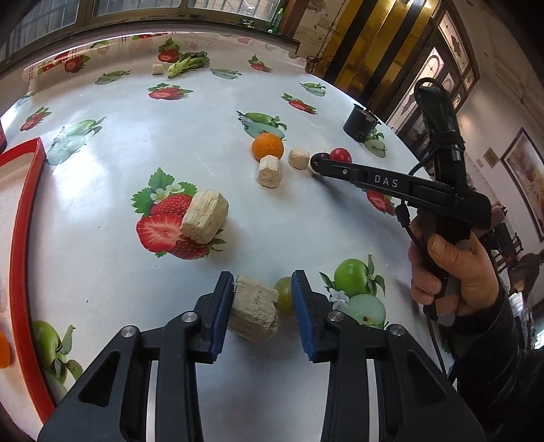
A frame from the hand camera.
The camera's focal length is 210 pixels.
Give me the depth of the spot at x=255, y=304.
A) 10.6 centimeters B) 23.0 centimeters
A
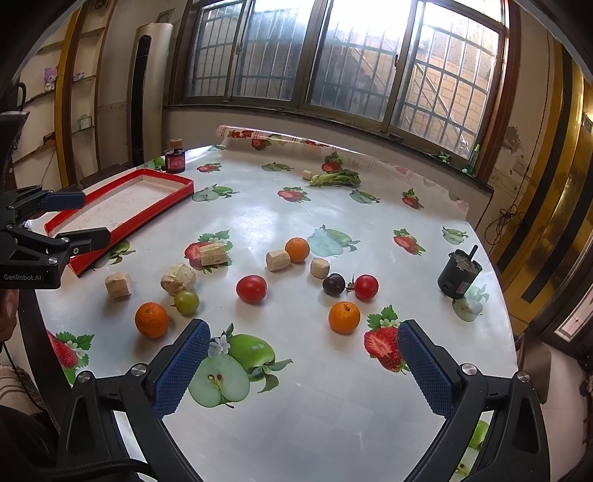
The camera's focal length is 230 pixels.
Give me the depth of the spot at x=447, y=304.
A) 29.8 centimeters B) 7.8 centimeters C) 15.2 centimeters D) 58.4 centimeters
A
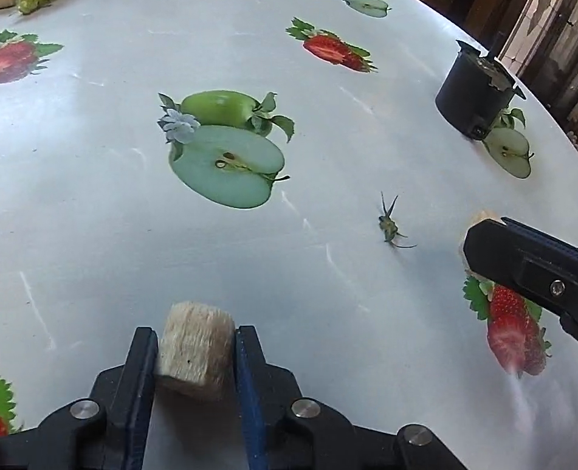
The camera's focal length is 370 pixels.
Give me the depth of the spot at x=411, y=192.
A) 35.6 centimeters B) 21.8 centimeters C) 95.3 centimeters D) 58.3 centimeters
B
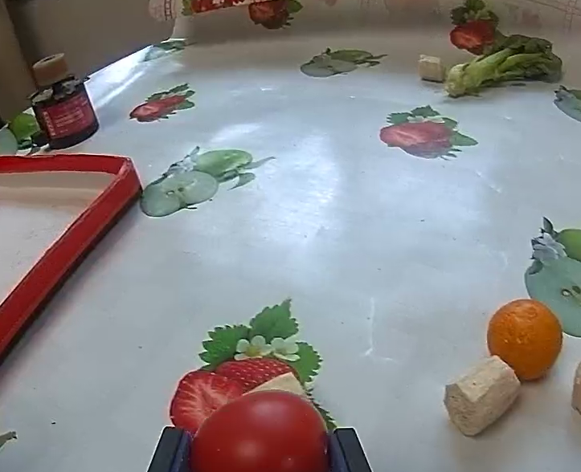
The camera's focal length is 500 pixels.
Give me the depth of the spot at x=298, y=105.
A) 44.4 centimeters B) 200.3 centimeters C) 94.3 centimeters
A
